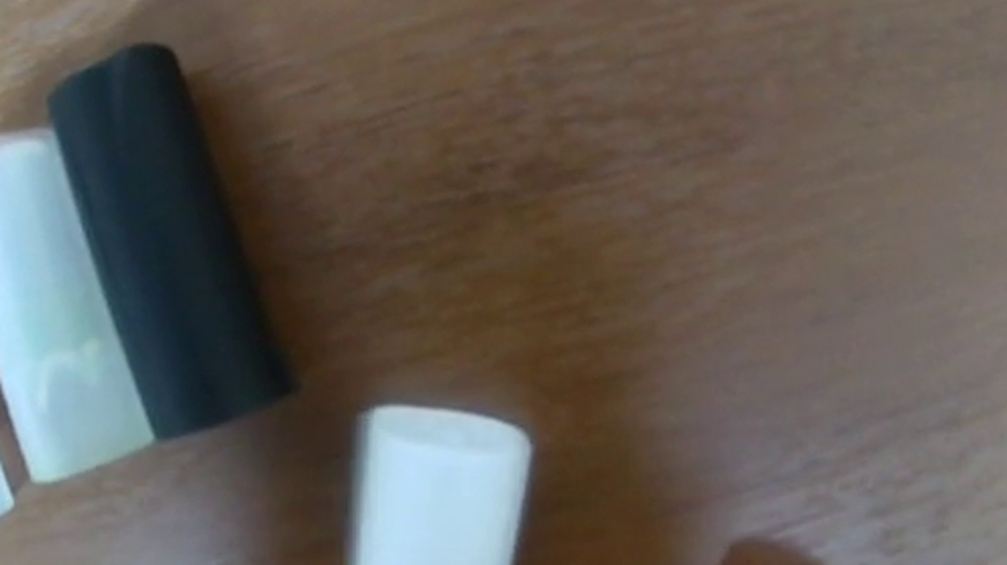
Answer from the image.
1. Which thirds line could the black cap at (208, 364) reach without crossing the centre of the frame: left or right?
left
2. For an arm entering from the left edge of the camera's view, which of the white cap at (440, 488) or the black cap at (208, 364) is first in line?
the black cap
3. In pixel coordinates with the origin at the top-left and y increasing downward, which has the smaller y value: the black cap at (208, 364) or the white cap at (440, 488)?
the black cap
